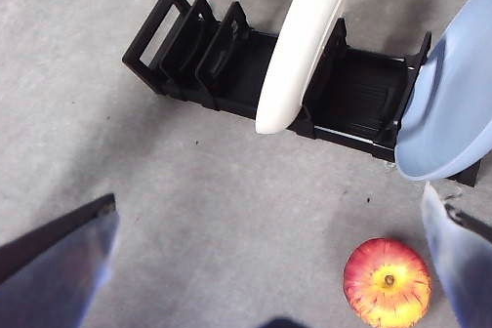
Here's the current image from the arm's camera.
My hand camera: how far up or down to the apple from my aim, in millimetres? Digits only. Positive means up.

-172

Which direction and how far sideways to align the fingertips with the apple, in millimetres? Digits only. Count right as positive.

88

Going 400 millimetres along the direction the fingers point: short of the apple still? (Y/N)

N

